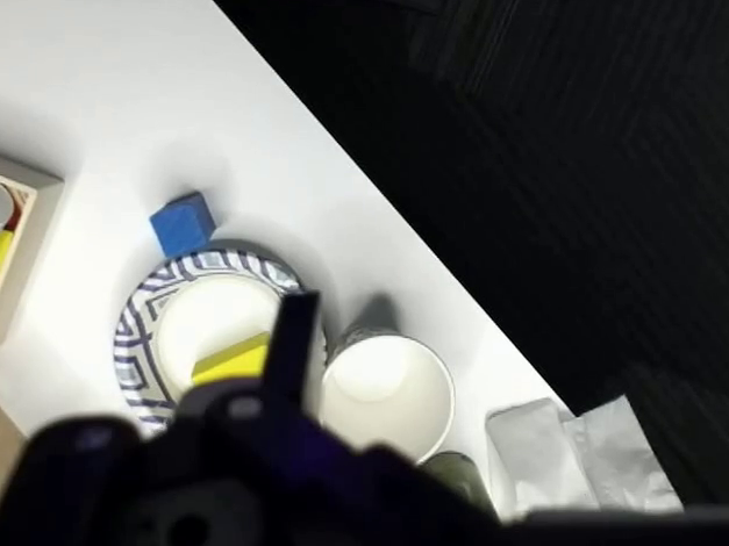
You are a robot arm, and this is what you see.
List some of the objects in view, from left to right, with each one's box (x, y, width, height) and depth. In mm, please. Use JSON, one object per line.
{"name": "patterned plate", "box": [113, 249, 188, 183], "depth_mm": 620}
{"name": "blue block", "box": [150, 193, 65, 65], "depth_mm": 571}
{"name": "yellow block", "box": [191, 332, 79, 55], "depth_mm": 628}
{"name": "white cup", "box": [317, 331, 138, 131], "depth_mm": 565}
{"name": "white plastic bag", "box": [564, 396, 117, 116], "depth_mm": 670}

